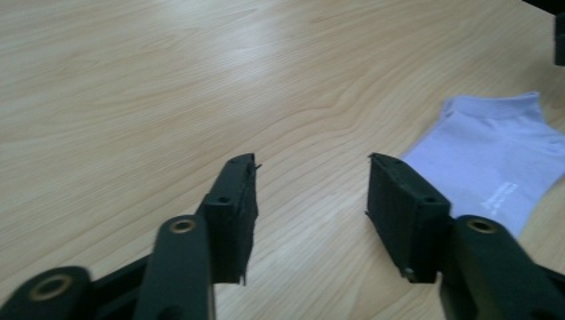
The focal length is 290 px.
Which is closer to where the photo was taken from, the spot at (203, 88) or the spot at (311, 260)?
the spot at (311, 260)
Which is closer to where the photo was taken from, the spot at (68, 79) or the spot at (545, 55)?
the spot at (68, 79)
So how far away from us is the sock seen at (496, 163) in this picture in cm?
21.5 centimeters
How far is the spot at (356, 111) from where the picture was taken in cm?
24.0 centimeters
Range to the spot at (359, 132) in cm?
22.7 centimeters
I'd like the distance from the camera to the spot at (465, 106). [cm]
24.2 centimeters
